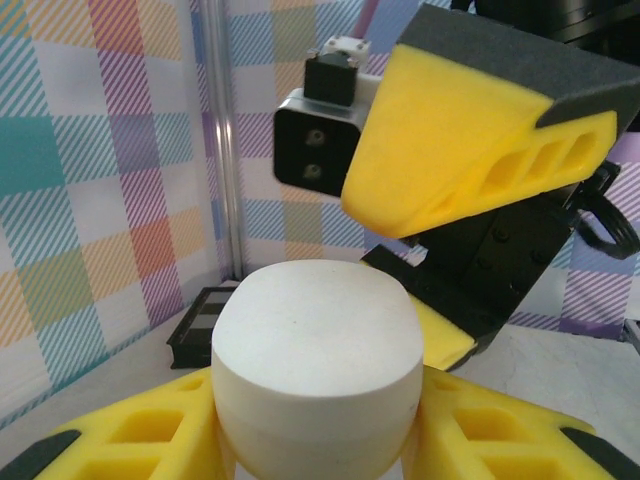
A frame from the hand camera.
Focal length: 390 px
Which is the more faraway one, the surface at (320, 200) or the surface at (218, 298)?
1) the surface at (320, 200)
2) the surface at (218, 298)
1
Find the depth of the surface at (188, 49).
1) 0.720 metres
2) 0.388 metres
1
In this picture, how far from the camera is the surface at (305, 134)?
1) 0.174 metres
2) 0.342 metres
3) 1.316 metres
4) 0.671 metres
1
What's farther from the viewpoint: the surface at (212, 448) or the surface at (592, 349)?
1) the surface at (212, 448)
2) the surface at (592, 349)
2
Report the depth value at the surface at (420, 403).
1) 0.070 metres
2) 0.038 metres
1
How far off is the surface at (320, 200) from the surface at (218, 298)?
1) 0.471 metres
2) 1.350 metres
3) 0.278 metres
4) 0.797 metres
3
